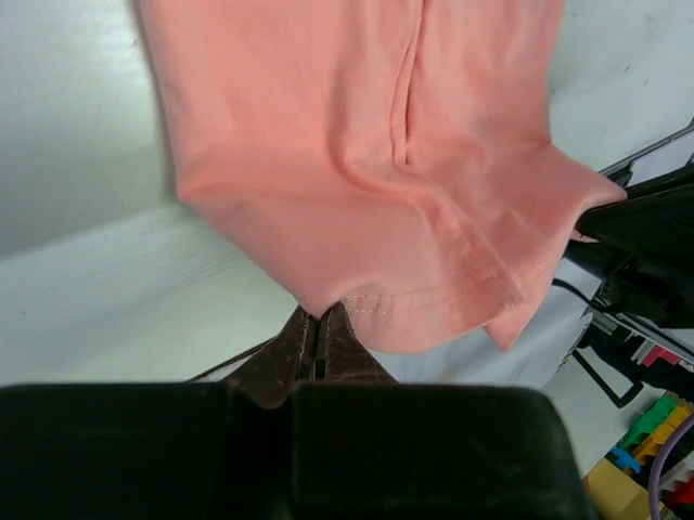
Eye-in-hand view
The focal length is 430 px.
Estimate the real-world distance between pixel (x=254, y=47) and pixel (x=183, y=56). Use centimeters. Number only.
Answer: 2.9
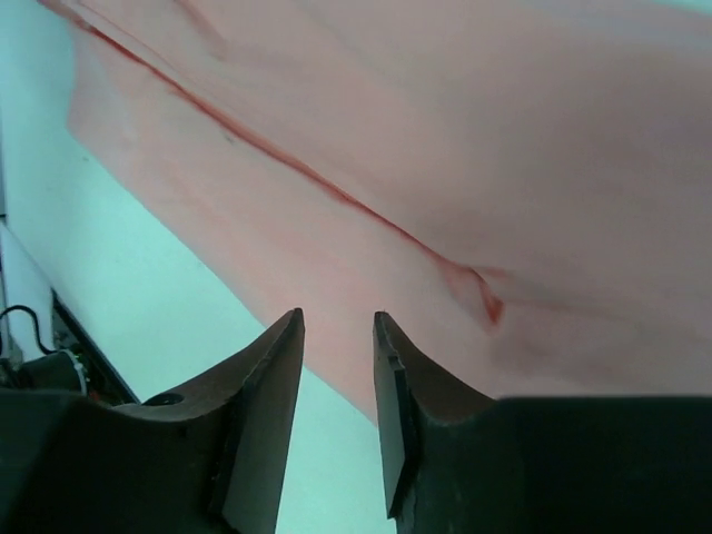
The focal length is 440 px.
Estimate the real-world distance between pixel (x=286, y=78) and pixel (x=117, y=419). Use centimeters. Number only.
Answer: 22.9
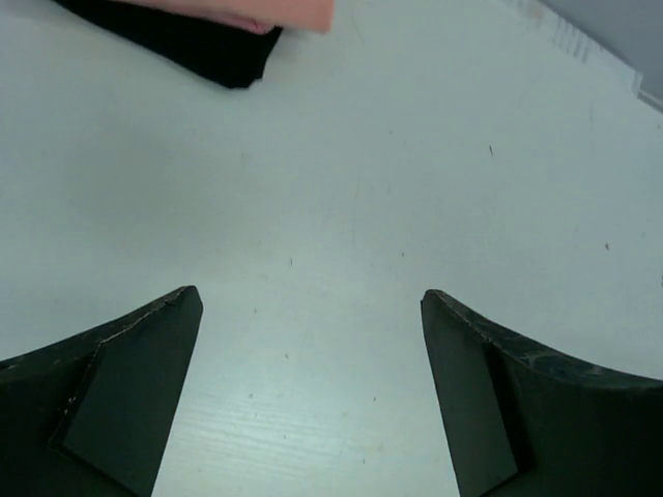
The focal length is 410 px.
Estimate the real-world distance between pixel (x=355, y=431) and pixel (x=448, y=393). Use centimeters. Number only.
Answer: 27.6
